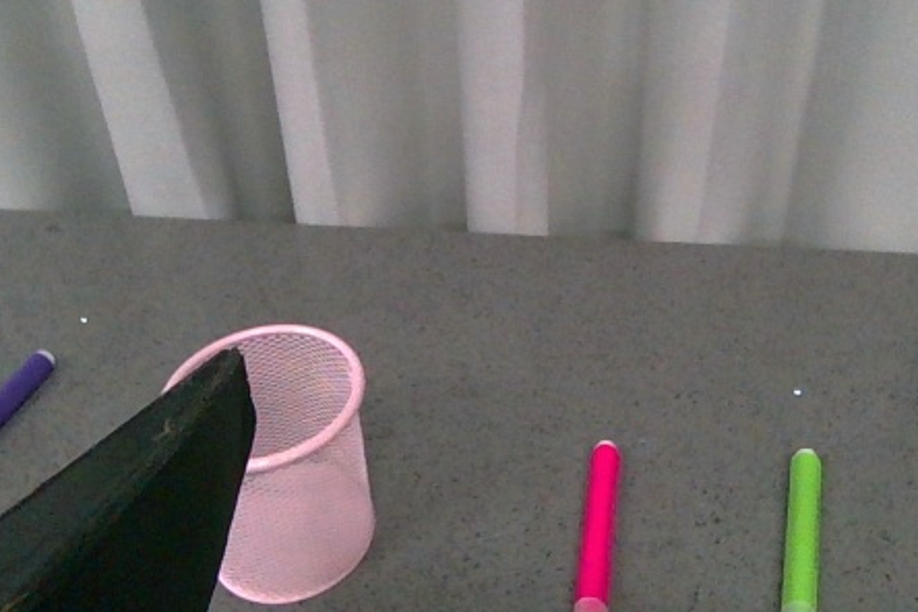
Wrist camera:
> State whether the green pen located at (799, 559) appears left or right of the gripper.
right
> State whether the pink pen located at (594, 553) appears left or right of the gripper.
right
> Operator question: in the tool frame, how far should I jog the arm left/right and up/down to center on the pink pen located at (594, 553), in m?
right 0.032 and down 0.276
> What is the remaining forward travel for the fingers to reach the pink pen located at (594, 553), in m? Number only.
0.178
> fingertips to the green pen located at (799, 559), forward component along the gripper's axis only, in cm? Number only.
17.2
